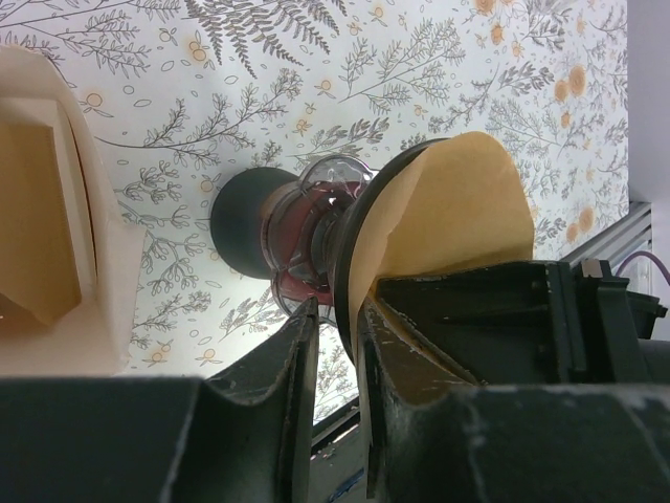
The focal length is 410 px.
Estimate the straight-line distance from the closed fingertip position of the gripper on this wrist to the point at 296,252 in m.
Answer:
0.076

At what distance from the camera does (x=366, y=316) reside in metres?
0.123

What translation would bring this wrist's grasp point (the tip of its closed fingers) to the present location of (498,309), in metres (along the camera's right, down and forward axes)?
(0.072, 0.006, 0.032)

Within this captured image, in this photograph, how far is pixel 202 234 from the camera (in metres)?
0.317

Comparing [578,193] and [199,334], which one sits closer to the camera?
[199,334]

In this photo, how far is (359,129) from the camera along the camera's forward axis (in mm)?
377

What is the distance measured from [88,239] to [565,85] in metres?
0.577

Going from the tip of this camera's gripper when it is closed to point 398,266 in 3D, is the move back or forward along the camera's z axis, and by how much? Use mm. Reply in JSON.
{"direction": "forward", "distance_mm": 35}

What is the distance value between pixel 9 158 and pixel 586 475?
26.9 cm

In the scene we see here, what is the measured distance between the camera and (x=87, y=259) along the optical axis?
275 mm

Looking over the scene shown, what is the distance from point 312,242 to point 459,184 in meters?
0.085

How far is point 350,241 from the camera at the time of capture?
6.14 inches

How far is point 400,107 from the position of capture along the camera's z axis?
1.306 ft

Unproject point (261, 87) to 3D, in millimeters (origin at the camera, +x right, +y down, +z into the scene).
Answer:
(-63, -130, 322)

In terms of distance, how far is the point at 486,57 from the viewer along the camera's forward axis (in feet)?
1.474

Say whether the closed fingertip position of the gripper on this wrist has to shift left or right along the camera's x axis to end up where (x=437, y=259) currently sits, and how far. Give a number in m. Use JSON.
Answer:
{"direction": "right", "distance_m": 0.044}

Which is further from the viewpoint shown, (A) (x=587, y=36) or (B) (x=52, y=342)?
(A) (x=587, y=36)

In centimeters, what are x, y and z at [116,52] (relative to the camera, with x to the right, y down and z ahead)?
(-14.8, -13.1, 26.7)

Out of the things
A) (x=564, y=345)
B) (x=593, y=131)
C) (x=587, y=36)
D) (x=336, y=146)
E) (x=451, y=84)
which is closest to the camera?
(x=564, y=345)

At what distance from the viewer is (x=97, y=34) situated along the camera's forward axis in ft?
0.853

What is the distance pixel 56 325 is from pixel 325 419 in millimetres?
261

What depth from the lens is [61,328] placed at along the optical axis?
0.238 meters

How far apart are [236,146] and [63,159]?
115 mm

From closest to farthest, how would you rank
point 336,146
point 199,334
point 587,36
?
point 199,334
point 336,146
point 587,36

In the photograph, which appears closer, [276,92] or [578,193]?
[276,92]

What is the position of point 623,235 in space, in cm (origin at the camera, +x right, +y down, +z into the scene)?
(47.8, -3.0, 68.8)

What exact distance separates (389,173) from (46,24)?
0.242m
